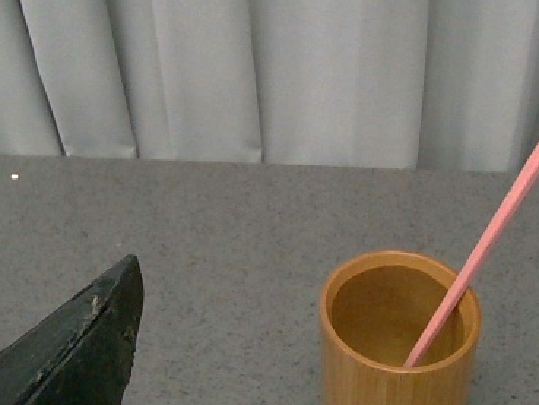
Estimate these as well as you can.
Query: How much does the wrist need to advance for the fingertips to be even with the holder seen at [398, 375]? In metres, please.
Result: 0.102 metres
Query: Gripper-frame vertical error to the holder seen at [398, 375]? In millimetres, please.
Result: Down 158 millimetres
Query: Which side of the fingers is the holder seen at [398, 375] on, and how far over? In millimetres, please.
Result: Right 27 millimetres
